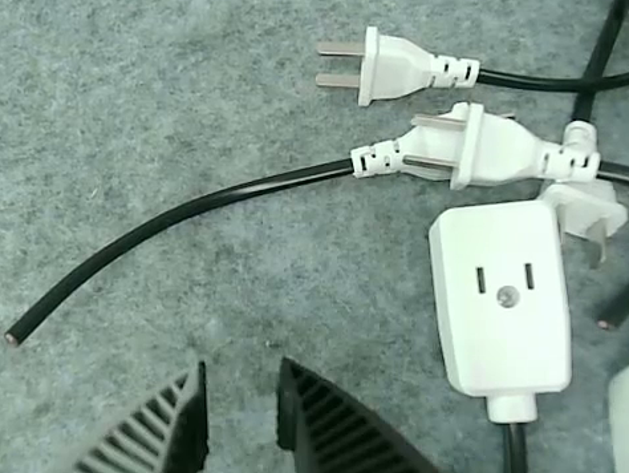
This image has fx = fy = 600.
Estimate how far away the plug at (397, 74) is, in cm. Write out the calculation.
Real size ≈ 2.0 cm
Opposite edges: (391, 36), (402, 96)
Size in pixels = √((402 − 391)² + (96 − 36)²) = 61 px
Depth = focal length × real size / size in pixels = 600 × 2.0 / 61 = 19.7 cm
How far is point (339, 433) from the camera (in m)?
0.111
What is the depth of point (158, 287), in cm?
19.3
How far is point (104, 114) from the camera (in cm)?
22.4
